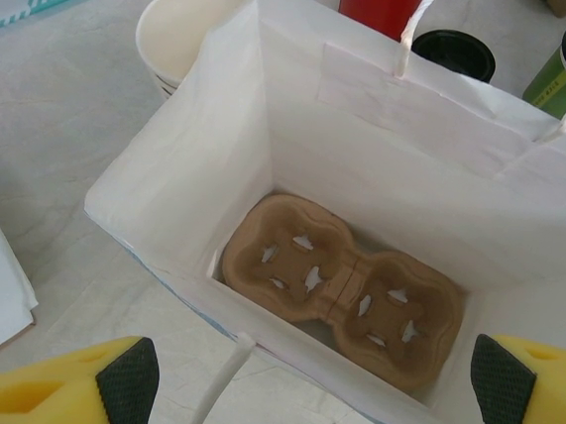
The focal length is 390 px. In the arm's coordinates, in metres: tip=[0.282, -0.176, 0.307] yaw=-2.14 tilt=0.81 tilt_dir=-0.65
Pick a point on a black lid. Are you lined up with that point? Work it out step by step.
Black lid: pixel (454, 50)
Spot straight below the gripper: (289, 354)
Error right in the image ~ 0.179 m
Error up in the image ~ 0.314 m
Image right, in the arm's axes = (cos(yaw), sin(yaw)) = (cos(-2.14), sin(-2.14)) = (-0.539, -0.842)
Image up, in the arm's axes = (-sin(yaw), cos(yaw)) = (0.842, -0.539)
Move = error right * image right + error up * image up = 0.179 * (-0.539, -0.842) + 0.314 * (0.842, -0.539) = (0.168, -0.320) m
Target = tip + move = (0.282, -0.176) + (0.168, -0.320) = (0.450, -0.496) m
Distance to move = sqrt(0.168**2 + (-0.320)**2) = 0.361 m
Lined up (within 0.02 m)? 0.361 >= 0.02, so no
